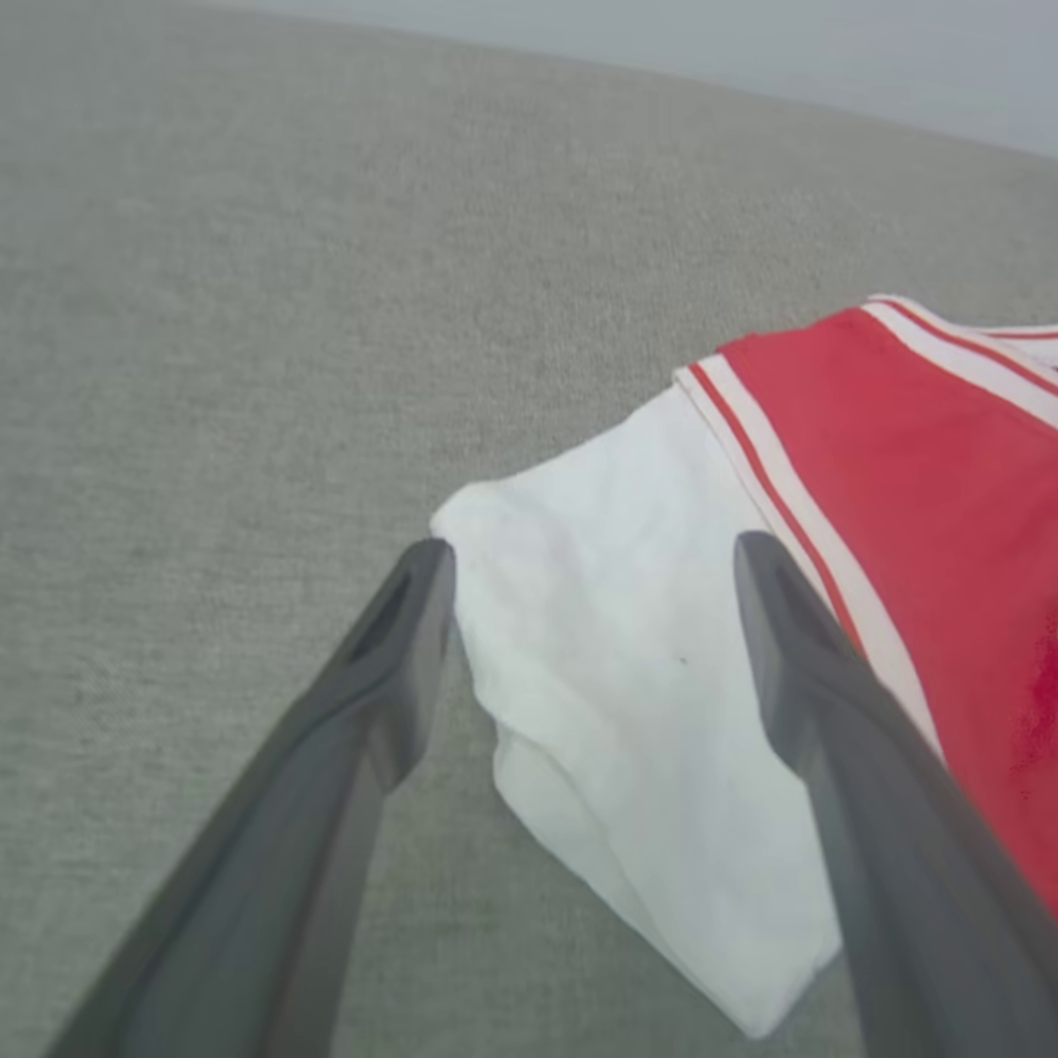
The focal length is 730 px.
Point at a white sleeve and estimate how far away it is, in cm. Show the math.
Pixel: (650, 788)
Endpoints: (578, 447), (719, 1007)
Size in pixels = sqrt((719 - 578)^2 + (1007 - 447)^2) = 577 px
True size ≈ 13.8 cm
Distance = focal length * true size / size in pixels = 730 * 13.8 / 577 = 17.5 cm
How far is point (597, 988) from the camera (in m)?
0.149
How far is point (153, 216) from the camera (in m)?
0.228
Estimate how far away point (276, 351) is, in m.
0.206
